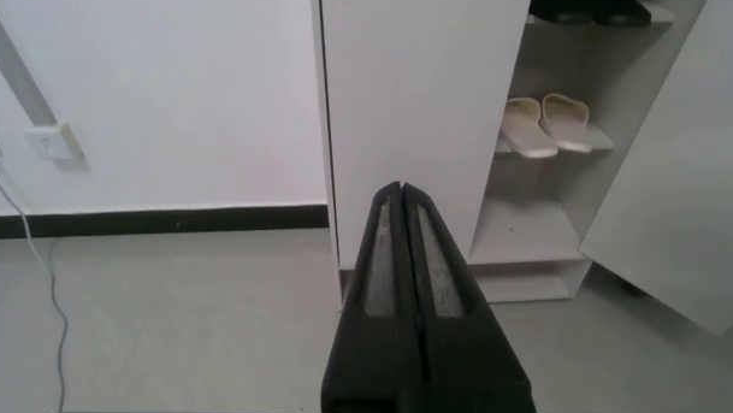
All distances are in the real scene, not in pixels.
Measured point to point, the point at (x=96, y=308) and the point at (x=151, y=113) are 16 inches apart.
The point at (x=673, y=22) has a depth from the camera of 20 inches.
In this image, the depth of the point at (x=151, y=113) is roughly 30 inches.
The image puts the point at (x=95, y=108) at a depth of 30 inches.
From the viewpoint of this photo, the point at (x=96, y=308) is 32 inches away.
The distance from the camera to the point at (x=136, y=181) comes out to 34 inches.
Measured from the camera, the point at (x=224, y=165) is 34 inches away.
